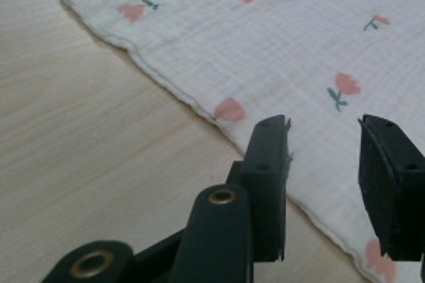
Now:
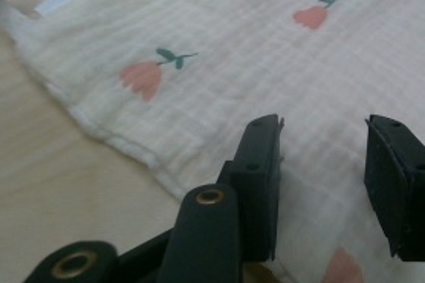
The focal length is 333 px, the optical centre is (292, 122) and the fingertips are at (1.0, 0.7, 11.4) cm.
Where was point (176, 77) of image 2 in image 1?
[152, 13]
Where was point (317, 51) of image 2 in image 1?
[246, 13]
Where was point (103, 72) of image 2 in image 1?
[108, 5]
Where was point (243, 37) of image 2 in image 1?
[199, 0]
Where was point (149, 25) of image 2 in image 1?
out of view
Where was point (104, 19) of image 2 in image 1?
out of view
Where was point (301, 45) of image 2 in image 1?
[236, 9]
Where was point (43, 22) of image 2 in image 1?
out of view
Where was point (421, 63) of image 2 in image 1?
[313, 27]
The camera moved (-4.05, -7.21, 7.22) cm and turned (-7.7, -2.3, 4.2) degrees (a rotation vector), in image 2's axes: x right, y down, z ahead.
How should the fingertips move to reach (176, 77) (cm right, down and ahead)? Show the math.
Match in image 1: (152, 13)
Lens distortion: small
Without the rotation = (152, 13) rotated by (7.7, 2.3, -4.2) degrees = (151, -26)
Disparity in y = -26 - 77 = -103 px
Pixels from centre = -26 - 122 = -148 px
Depth = (focal length * move down - pixels from centre * move ahead) / disparity = (333 * (-7.21) - (-148) * 7.22) / (-103) = (-2400.93 - (-1068.56)) / (-103) = -1332.37 / (-103) = 12.9 cm
Right of the camera = (x - centre x) * depth / focal length = (176 - 292) * 12.9 / 333 = -4.5 cm
Down from the camera = (y - centre y) * depth / focal length = (77 - 122) * 12.9 / 333 = -1.7 cm
From the fingertips = (right, down, depth) - fingertips = (-4.5, -1.7, 12.9) - (1.0, 0.7, 11.4) = (-5.5, -2.4, 1.5) cm
If I closed now, would that point be between the fingertips? no
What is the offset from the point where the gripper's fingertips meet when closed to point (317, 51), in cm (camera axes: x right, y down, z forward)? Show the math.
Match in image 1: (246, 13)
Lens distortion: small
Without the rotation = (246, 13) rotated by (7.7, 2.3, -4.2) degrees = (247, -35)
Disparity in y = -35 - 51 = -86 px
Pixels from centre = -35 - 122 = -157 px
Depth = (focal length * move down - pixels from centre * move ahead) / disparity = (333 * (-7.21) - (-157) * 7.22) / (-86) = (-2400.93 - (-1133.54)) / (-86) = -1267.39 / (-86) = 14.7 cm
Right of the camera = (x - centre x) * depth / focal length = (317 - 292) * 14.7 / 333 = 1.1 cm
Down from the camera = (y - centre y) * depth / focal length = (51 - 122) * 14.7 / 333 = -3.1 cm
From the fingertips = (right, down, depth) - fingertips = (1.1, -3.1, 14.7) - (1.0, 0.7, 11.4) = (0.1, -3.8, 3.3) cm
If I closed now, would that point be between the fingertips? no
